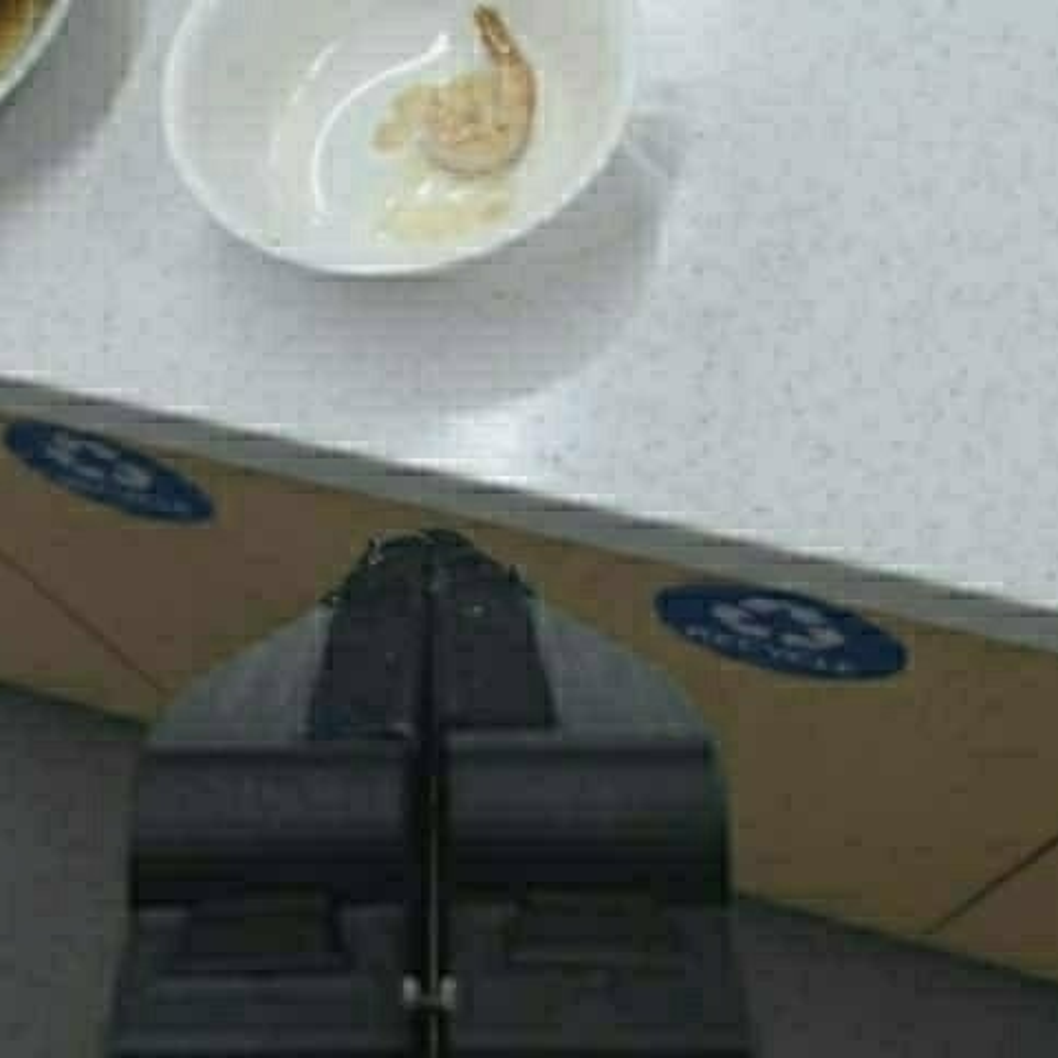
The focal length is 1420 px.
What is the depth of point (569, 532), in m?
0.430
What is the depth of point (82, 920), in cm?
125.5
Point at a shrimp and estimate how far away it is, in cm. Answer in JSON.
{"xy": [477, 126], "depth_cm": 43.5}
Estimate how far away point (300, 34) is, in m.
0.439
